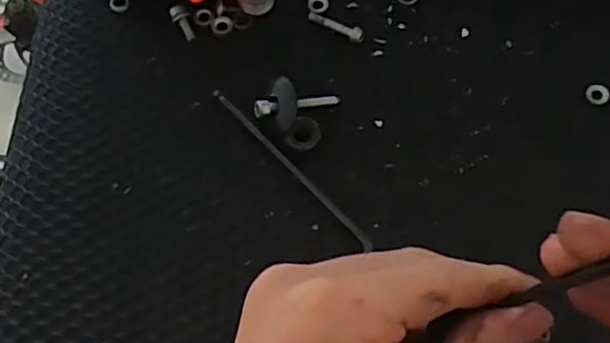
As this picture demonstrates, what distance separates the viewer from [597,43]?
349 millimetres

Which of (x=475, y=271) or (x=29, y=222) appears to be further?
(x=29, y=222)

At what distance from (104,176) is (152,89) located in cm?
5.5

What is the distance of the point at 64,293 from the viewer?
0.959 ft

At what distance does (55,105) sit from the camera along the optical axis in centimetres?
33.1

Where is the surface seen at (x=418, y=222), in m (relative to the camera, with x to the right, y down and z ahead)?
(0.056, 0.025, 0.313)

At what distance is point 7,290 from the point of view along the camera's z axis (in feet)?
0.966

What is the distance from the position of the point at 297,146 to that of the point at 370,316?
0.165 metres

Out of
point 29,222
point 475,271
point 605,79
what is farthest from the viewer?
point 605,79

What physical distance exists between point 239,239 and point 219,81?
8.8 centimetres

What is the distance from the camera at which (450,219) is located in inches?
12.37

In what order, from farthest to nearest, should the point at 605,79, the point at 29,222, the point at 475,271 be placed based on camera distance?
the point at 605,79
the point at 29,222
the point at 475,271

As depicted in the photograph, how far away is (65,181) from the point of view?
316mm

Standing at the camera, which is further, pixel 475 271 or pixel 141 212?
pixel 141 212

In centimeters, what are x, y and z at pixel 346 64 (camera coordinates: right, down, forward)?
(2.3, -5.9, 34.6)

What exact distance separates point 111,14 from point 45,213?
0.120 meters

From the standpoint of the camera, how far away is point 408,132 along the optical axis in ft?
1.086

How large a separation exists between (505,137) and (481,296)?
0.516 ft

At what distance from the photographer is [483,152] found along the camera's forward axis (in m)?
0.328

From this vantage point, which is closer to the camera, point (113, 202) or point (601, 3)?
point (113, 202)

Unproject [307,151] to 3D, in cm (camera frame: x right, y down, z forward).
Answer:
(0.1, -1.0, 32.2)

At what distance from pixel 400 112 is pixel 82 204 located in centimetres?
17.0

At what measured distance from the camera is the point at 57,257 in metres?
0.300
